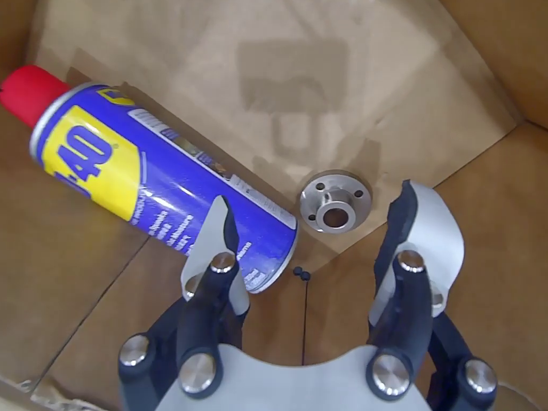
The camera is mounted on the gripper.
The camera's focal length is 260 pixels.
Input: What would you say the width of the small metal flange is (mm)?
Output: 56 millimetres.
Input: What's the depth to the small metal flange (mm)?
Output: 186 millimetres.
